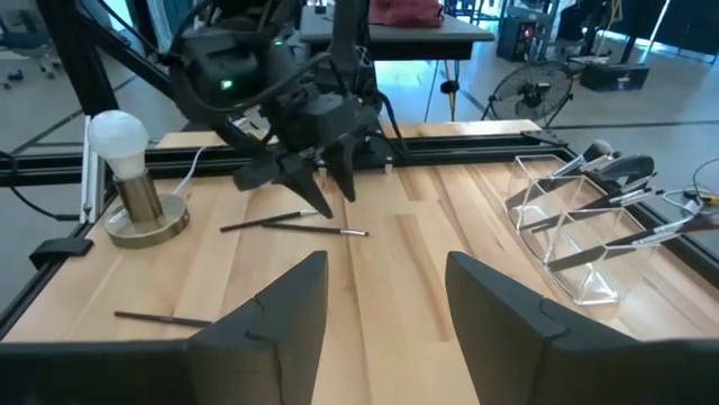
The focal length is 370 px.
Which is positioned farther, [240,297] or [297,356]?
[240,297]

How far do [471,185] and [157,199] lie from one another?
44.2 cm

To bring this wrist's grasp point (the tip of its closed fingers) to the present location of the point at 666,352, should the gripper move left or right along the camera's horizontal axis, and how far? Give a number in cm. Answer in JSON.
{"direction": "right", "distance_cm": 2.5}

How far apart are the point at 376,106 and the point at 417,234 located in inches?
8.24

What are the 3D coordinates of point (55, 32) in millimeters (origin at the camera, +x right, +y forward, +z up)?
(-365, 440, 210)

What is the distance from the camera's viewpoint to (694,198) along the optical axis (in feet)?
6.755

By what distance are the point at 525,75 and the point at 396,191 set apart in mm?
2554

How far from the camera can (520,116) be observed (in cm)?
264.2

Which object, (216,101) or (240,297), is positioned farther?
(240,297)

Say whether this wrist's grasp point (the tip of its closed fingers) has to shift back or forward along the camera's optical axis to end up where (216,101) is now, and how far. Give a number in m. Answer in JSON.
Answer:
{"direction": "forward", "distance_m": 0.208}

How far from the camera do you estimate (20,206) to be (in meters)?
0.526

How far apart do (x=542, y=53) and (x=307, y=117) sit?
181.28 inches

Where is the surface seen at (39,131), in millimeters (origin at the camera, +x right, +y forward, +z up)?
(-2421, 2766, 564)

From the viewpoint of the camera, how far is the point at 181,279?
1.304ft

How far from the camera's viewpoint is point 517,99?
8.616 feet

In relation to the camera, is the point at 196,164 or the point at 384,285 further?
the point at 196,164

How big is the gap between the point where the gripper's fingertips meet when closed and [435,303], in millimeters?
285

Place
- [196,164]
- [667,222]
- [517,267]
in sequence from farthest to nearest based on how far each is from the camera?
[196,164]
[667,222]
[517,267]

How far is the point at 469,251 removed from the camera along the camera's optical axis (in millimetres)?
438

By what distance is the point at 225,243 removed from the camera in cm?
44.7

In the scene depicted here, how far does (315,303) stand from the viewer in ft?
0.266

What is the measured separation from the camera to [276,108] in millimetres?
362

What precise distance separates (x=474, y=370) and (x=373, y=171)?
516 millimetres

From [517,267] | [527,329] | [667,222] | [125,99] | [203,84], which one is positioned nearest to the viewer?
[527,329]

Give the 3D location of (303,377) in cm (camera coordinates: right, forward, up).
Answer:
(-1.1, 7.5, -3.6)

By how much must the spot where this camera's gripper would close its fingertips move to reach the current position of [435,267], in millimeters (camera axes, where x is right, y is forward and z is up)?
(79, 305, -52)

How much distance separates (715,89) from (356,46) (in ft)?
15.997
